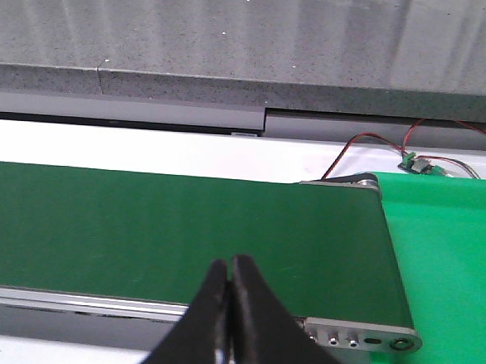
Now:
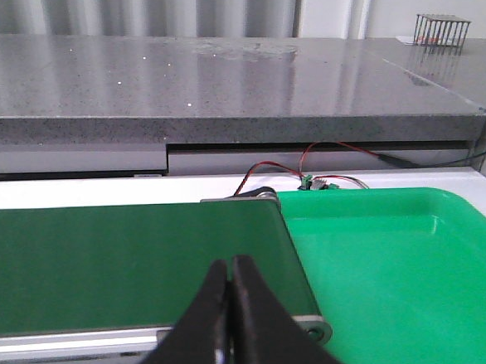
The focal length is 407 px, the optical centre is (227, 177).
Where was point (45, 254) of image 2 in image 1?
[161, 221]
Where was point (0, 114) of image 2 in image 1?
[116, 67]
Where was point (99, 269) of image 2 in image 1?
[207, 242]
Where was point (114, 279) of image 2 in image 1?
[220, 255]
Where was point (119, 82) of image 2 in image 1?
[223, 32]
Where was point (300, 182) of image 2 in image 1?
[401, 159]
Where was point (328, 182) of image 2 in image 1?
[432, 163]
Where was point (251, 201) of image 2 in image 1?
[352, 188]
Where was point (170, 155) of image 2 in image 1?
[268, 117]
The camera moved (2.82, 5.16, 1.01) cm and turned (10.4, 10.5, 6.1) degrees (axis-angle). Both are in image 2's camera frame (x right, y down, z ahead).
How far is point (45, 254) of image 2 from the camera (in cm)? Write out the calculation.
In image 1: (161, 221)
Lens distortion: small
With the camera's turn undone = (161, 221) rotated by (-10.4, -10.5, -6.1) degrees = (87, 314)
Shift in y = 314 - 254 = 60 px
Pixels from centre = 314 - 177 = 137 px
Depth = (focal length * move down - pixels from centre * move ahead) / shift = (407 * 5.16 - 137 * 1.01) / 60 = (2100.12 - 138.37) / 60 = 1961.75 / 60 = 32.7 cm
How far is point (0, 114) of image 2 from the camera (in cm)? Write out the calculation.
In image 1: (116, 67)
Lens distortion: small
With the camera's turn undone = (116, 67) rotated by (-10.4, -10.5, -6.1) degrees = (28, 155)
Shift in y = 155 - 114 = 41 px
Pixels from centre = 155 - 177 = -22 px
Depth = (focal length * move down - pixels from centre * move ahead) / shift = (407 * 5.16 - (-22) * 1.01) / 41 = (2100.12 - (-22.22)) / 41 = 2122.34 / 41 = 51.8 cm
